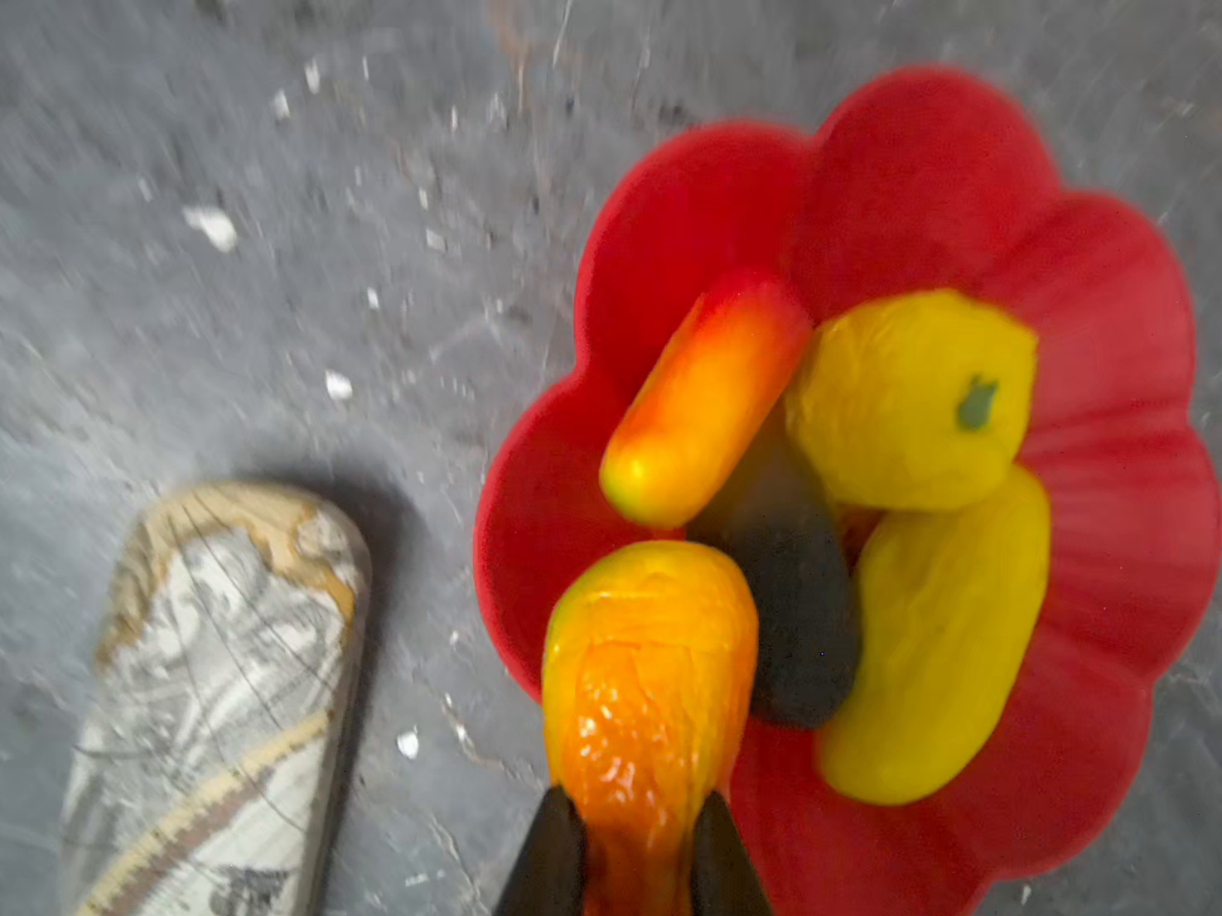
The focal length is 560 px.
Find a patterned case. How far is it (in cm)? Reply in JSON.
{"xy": [215, 731], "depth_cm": 14.7}
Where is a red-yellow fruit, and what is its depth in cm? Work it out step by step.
Position in the image: (702, 404)
Endpoints: (628, 519), (780, 283)
Size in pixels = √((780 − 628)² + (519 − 283)²) = 281 px
True size ≈ 8.2 cm
Distance = focal length × true size ÷ size in pixels = 560 × 8.2 ÷ 281 = 16.3 cm
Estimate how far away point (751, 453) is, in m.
0.173
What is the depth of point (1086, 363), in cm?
20.1
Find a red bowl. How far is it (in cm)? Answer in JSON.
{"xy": [1118, 344], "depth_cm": 19.6}
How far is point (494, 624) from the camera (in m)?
0.152
